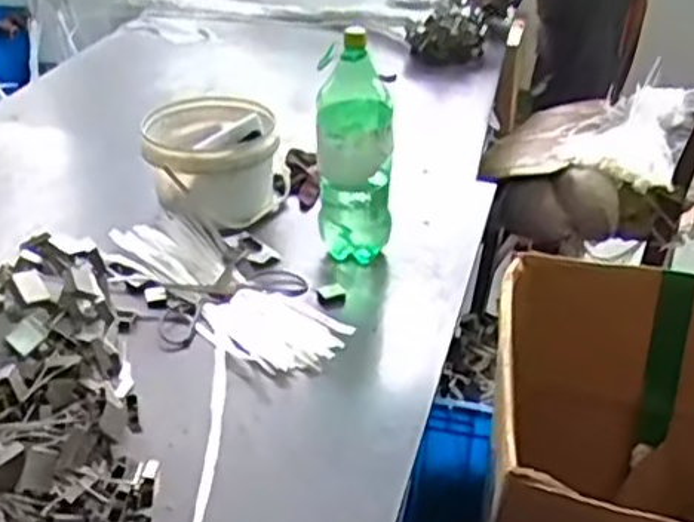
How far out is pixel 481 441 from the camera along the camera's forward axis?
1.452m

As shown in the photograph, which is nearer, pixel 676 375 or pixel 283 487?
pixel 283 487

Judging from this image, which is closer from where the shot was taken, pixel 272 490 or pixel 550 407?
pixel 272 490

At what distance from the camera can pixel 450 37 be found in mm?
2263

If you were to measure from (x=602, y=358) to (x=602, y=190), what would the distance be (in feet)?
2.083

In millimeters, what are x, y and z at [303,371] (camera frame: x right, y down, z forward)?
(-52, 131, 1036)

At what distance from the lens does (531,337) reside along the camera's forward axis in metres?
1.268

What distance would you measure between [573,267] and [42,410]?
75.2 centimetres

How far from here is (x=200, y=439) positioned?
93.8 centimetres

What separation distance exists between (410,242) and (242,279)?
12.73 inches

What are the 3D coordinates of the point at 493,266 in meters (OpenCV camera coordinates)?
(0.342, 0.012, 2.053)

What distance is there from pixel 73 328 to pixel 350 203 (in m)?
0.502

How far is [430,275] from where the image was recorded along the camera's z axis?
1.221 m

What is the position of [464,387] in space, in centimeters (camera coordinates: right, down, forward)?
(22.0, 23.7, 163.1)

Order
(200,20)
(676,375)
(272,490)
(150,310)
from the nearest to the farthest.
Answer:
(272,490) < (150,310) < (676,375) < (200,20)

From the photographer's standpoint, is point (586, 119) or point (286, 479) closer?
point (286, 479)

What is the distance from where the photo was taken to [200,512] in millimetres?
838

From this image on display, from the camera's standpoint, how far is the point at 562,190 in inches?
72.32

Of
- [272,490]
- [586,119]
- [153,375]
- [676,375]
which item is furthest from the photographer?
[586,119]

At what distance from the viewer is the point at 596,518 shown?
0.843 m

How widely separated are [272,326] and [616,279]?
1.558ft

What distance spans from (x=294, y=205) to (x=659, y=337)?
60.8cm

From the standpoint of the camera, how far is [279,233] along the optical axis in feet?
4.724
